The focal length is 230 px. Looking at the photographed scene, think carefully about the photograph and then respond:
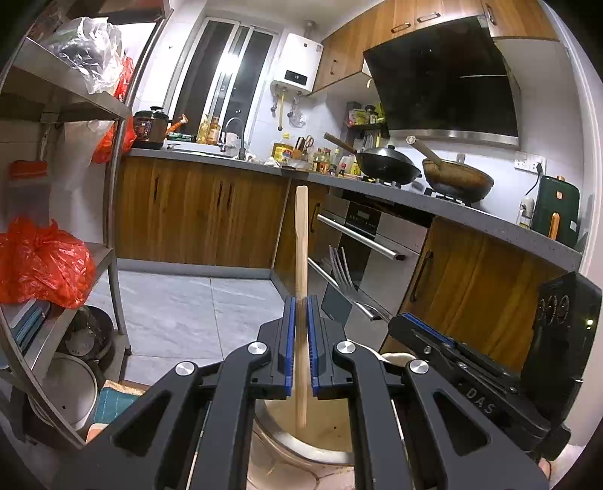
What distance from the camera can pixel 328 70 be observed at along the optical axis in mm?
1437

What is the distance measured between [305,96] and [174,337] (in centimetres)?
206.5

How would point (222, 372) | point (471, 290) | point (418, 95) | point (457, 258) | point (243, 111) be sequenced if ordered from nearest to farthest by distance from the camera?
point (222, 372) → point (471, 290) → point (457, 258) → point (418, 95) → point (243, 111)

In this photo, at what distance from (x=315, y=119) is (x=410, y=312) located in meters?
1.743

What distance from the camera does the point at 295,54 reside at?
1467mm

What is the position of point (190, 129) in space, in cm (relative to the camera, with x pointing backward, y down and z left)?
(-165.1, -101.1, 92.9)

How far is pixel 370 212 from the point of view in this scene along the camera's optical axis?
2.583 feet

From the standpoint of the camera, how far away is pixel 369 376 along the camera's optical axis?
63 millimetres

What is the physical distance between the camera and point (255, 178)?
1.377 m

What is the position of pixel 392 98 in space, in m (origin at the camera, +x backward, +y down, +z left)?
(-1.112, -0.895, -0.569)

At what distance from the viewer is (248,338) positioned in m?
1.034

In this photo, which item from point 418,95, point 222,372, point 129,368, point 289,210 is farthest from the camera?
point 289,210

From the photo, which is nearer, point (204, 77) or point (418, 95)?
point (418, 95)

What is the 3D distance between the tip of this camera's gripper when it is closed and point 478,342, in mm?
522

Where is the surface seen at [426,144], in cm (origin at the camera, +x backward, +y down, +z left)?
(-113.6, -60.8, -76.0)

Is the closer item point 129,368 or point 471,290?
point 471,290

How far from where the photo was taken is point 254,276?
1.608 metres

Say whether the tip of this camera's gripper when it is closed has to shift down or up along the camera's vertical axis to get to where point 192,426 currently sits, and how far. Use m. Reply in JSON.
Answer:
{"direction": "down", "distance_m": 0.019}

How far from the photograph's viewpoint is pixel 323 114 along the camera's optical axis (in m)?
1.681

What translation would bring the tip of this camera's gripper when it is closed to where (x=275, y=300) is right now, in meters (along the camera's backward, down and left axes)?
(-1.305, 0.301, 0.148)

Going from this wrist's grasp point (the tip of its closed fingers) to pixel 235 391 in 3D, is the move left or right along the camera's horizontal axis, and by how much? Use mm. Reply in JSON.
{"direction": "left", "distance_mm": 18}

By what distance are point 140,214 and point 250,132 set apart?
114.2 centimetres

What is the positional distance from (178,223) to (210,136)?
0.871m

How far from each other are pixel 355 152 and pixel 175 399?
1151 millimetres

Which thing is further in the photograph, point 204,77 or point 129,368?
point 204,77

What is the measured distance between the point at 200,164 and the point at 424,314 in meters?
1.316

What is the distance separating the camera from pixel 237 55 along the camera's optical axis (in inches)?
60.77
